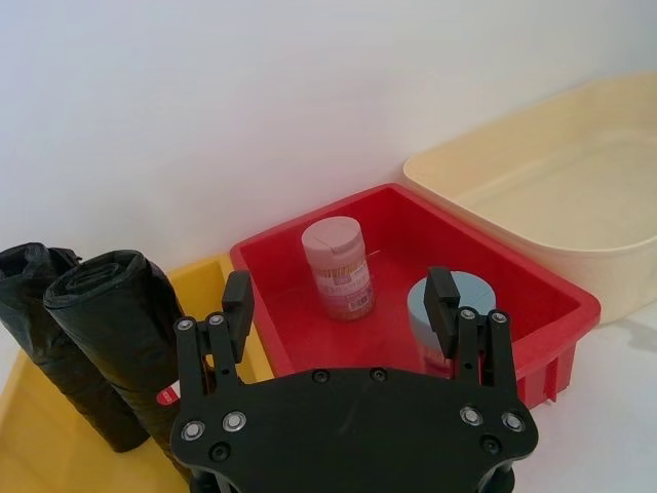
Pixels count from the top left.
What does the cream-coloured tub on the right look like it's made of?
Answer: It seems to be made of plastic.
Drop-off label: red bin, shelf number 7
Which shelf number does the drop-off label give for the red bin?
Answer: Shelf number 7
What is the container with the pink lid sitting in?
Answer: It is sitting in the red bin.
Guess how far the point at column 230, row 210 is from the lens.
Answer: 387 millimeters
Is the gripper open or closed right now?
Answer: It's open.
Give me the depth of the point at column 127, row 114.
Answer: 318 millimeters
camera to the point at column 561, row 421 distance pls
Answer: 255 millimeters
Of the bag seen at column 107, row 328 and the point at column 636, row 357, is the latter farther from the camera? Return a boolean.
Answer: true
